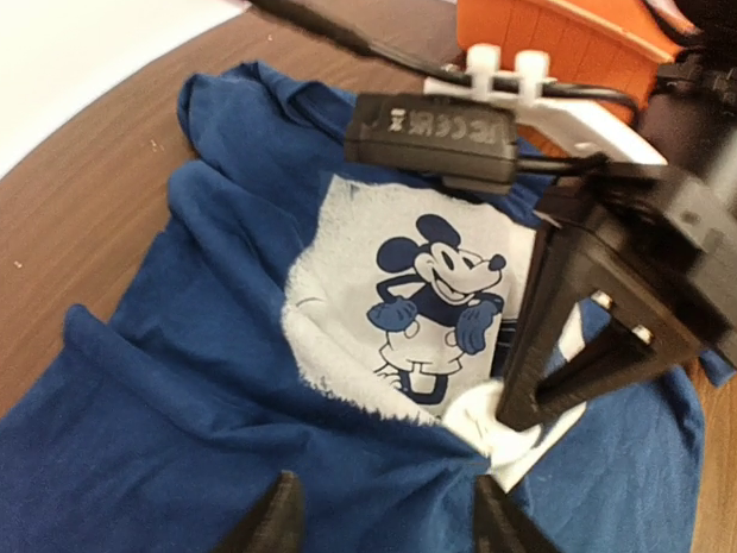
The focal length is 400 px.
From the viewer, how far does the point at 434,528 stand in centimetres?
15.0

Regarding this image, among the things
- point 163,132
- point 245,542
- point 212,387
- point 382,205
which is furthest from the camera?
point 163,132

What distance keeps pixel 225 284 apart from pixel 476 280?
0.455ft

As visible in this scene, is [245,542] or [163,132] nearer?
[245,542]

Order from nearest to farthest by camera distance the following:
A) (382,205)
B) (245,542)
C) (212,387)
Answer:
1. (245,542)
2. (212,387)
3. (382,205)

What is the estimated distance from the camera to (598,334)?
14.4cm

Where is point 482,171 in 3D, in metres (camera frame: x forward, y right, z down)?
(0.111, 0.033, -0.031)

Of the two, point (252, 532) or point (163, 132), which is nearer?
point (252, 532)

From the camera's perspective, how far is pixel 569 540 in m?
0.15

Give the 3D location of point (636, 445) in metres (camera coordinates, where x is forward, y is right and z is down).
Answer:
(0.176, 0.150, 0.094)

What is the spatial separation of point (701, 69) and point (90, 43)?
49.7cm

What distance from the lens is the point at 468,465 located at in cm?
15.1

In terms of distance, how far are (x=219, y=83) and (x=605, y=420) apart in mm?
330

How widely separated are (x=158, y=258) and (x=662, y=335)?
0.824 ft

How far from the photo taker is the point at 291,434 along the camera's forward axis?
6.62 inches

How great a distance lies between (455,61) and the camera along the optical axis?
0.38 meters

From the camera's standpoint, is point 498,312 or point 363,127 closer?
point 363,127

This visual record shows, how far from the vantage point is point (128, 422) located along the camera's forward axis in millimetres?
170

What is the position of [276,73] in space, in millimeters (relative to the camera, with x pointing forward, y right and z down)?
(268, -69, -151)

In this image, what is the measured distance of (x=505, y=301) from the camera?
0.650 ft

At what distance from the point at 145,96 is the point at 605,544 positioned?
0.49 meters

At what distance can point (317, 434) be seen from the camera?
0.17 meters

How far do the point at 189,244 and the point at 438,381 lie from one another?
6.46 inches
